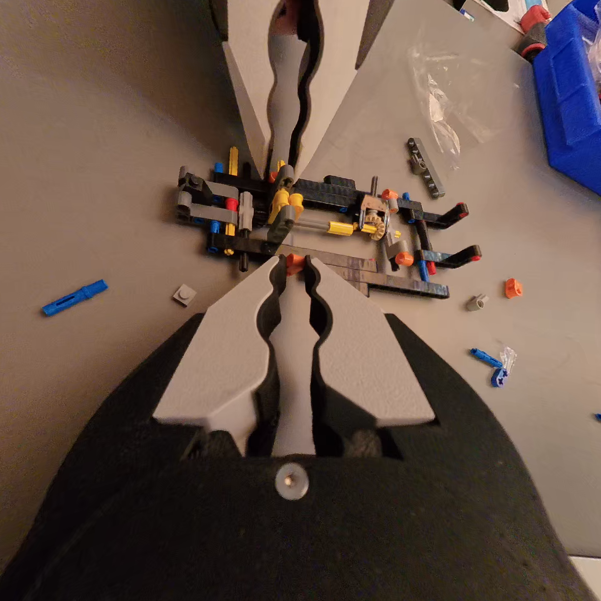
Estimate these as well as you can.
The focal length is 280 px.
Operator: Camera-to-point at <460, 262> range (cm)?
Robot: 19.5 centimetres
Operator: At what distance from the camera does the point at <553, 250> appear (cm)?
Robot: 27.0 centimetres
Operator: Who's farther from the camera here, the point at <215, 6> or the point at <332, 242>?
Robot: the point at <332, 242>
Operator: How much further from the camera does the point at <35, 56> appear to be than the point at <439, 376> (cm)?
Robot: 6.3 centimetres
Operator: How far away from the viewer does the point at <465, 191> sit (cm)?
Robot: 24.5 centimetres
